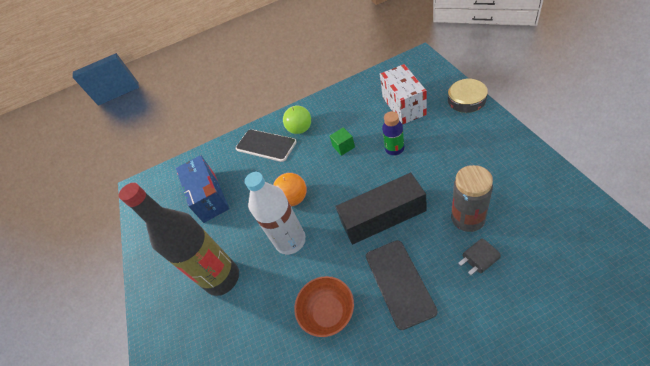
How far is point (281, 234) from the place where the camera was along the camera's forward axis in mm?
699

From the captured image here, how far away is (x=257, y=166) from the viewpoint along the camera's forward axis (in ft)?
3.029

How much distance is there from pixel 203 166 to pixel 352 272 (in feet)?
1.359

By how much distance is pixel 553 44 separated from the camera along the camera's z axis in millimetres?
2240

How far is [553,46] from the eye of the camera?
223.4 cm

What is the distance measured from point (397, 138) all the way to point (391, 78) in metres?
0.174

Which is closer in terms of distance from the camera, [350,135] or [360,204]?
[360,204]

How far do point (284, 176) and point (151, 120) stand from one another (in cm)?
222.1

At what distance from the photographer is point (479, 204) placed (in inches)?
24.74

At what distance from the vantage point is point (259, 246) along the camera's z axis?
2.581 ft

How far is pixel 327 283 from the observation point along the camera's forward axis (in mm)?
682

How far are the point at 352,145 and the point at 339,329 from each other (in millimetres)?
420

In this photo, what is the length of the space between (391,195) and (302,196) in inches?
7.50

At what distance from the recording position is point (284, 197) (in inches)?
26.05

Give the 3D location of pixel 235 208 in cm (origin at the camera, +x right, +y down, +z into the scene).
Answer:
(-20.2, 5.8, 86.0)

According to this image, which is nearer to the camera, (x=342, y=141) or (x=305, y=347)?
(x=305, y=347)

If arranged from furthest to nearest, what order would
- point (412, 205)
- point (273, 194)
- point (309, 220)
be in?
point (309, 220) > point (412, 205) > point (273, 194)

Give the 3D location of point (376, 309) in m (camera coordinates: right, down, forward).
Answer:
(0.090, 0.219, 0.658)

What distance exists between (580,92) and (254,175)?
2.039 meters

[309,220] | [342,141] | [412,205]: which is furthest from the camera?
[342,141]

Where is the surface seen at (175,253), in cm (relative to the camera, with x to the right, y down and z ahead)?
(-23.5, 11.0, 59.9)

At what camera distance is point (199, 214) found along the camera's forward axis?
83.0 cm
